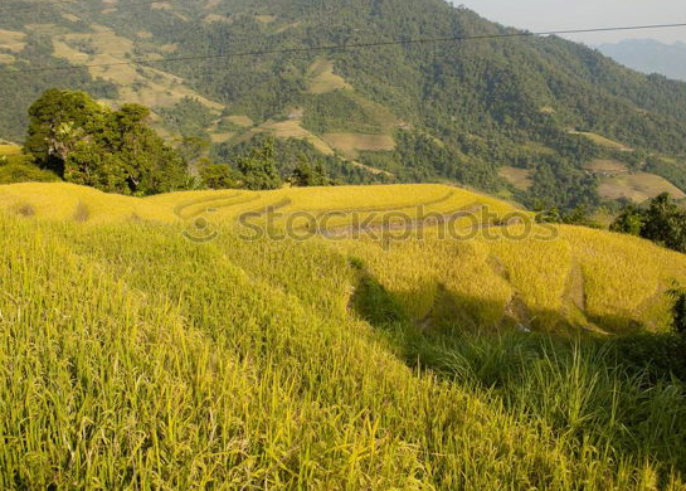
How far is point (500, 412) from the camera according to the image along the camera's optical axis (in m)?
3.07

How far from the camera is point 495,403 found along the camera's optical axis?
10.9 feet

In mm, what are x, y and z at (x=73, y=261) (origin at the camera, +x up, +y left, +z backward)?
(-167, 2997, -4955)

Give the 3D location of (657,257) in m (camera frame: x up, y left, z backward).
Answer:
(-0.52, -13.54, -17.28)

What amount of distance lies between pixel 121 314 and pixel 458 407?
287 cm

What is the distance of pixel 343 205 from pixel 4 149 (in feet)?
194

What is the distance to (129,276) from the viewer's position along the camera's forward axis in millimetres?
5777

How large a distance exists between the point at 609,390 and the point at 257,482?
116 inches

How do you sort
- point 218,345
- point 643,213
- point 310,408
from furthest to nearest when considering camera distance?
point 643,213 > point 218,345 > point 310,408

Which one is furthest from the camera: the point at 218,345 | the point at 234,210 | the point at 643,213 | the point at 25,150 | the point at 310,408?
the point at 25,150

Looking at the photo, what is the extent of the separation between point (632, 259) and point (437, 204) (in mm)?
14673

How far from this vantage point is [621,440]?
2927 mm

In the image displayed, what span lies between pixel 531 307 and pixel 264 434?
35.5 feet

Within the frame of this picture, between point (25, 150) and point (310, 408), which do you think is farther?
point (25, 150)

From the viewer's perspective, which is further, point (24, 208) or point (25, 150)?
point (25, 150)

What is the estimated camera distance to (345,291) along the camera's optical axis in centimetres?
717

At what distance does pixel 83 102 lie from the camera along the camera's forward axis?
128 feet

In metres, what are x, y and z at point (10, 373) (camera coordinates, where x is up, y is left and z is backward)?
(-0.78, 2.03, -2.77)

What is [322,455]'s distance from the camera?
2.45m

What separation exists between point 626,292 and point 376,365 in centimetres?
1294

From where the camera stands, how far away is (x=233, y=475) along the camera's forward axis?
2.30 metres

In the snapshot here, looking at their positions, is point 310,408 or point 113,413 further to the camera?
point 310,408

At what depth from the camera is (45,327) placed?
3.41 metres
